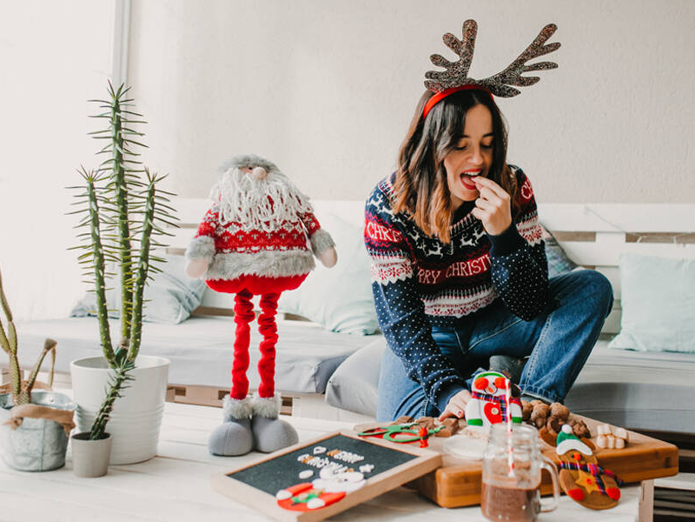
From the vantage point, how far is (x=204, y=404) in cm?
165

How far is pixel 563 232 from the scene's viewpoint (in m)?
2.10

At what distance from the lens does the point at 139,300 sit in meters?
0.83

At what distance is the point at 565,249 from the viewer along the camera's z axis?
200 centimetres

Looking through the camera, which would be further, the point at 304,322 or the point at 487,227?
the point at 304,322

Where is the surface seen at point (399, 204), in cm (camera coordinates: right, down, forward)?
(10, -11, 117)

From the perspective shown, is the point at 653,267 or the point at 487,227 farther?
the point at 653,267

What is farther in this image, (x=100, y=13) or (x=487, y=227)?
(x=100, y=13)

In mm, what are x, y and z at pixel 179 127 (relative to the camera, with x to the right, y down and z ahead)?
(-704, -558, 2568)

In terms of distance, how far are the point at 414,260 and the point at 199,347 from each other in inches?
27.2

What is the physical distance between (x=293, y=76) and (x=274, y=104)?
135 millimetres

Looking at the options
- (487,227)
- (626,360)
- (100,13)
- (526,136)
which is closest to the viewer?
(487,227)

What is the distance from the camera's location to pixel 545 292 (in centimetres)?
117

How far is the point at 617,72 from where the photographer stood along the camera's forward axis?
203cm

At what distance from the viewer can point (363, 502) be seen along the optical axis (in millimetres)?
667

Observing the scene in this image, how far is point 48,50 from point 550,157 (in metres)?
1.84

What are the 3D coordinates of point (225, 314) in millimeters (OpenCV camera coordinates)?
(-492, 216, 2471)

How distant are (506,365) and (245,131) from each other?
165 centimetres

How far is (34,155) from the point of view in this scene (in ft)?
7.25

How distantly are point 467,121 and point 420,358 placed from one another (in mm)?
432

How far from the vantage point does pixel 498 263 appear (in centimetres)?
115

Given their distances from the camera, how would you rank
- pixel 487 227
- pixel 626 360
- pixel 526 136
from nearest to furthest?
1. pixel 487 227
2. pixel 626 360
3. pixel 526 136

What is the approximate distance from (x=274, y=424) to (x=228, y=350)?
0.73 m
